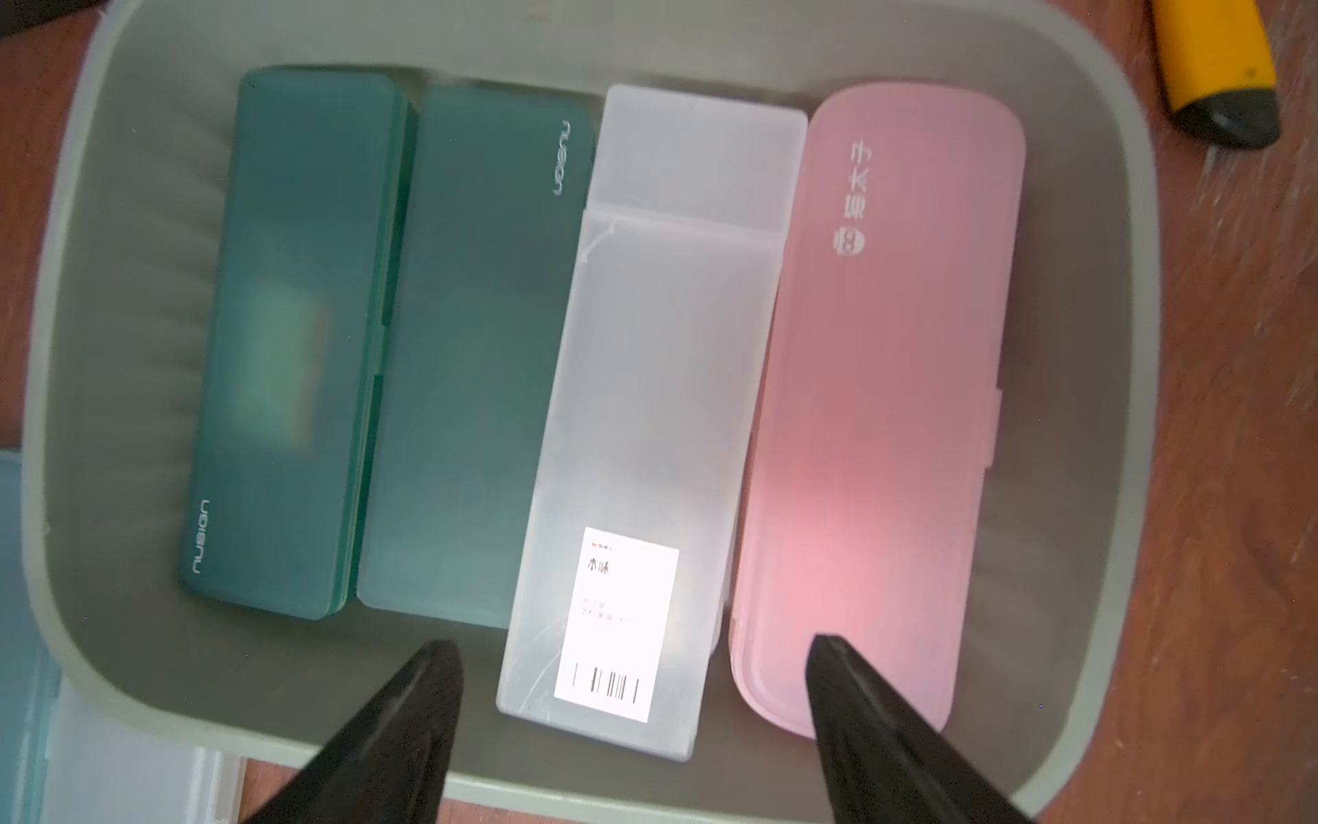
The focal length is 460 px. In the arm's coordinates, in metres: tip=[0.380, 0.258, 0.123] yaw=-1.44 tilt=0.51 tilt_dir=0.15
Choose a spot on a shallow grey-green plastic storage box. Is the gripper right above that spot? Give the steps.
Shallow grey-green plastic storage box: at (93, 299)
Where the gripper would land: (646, 572)
Error right in the image ~ -0.202 m
Error up in the image ~ 0.089 m
Image right, in the arm's axes = (cos(yaw), sin(yaw)) = (cos(-1.44), sin(-1.44)) = (0.130, -0.991)
Image up, in the arm's axes = (-sin(yaw), cos(yaw)) = (0.991, 0.130)
Move = error right * image right + error up * image up = -0.202 * (0.130, -0.991) + 0.089 * (0.991, 0.130) = (0.062, 0.212) m
Goal = tip + move = (0.380, 0.258) + (0.062, 0.212) = (0.442, 0.470) m
Length of the move = sqrt(0.062**2 + 0.212**2) = 0.221 m
Lined up (within 0.02 m)? 0.221 >= 0.02, so no
